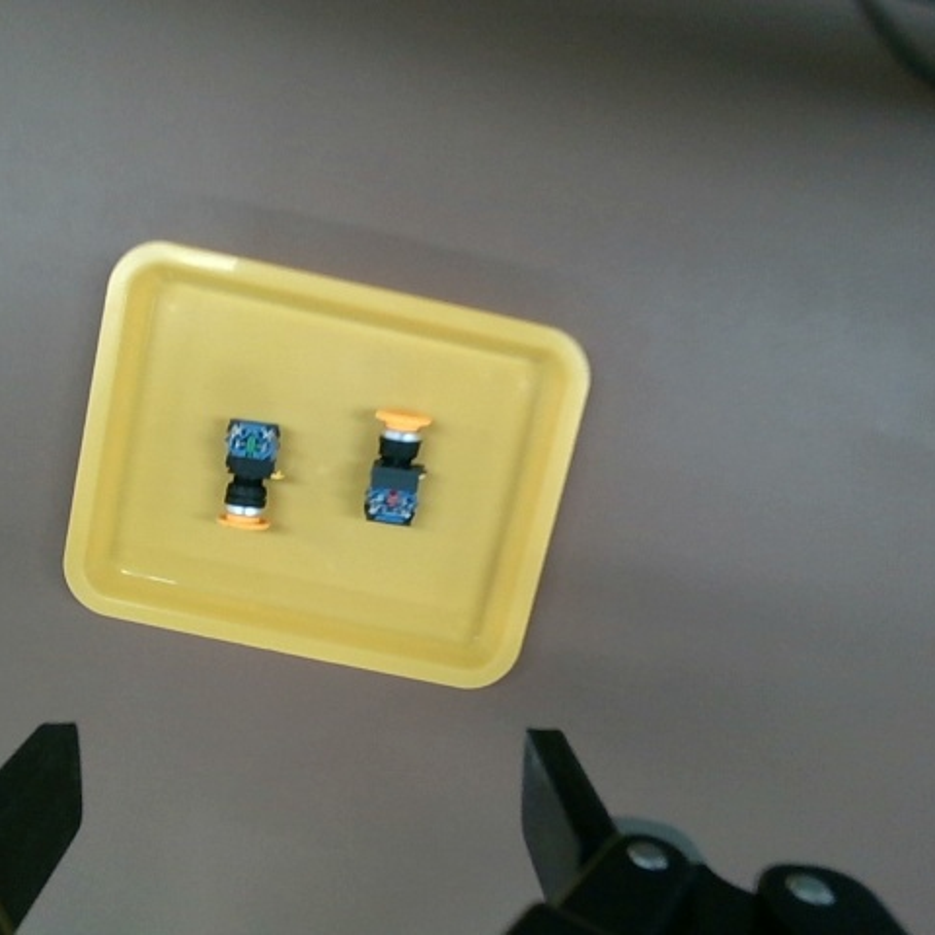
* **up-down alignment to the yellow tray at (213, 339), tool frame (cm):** up 11
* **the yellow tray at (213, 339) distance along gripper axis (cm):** 39
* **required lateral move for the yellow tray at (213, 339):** left
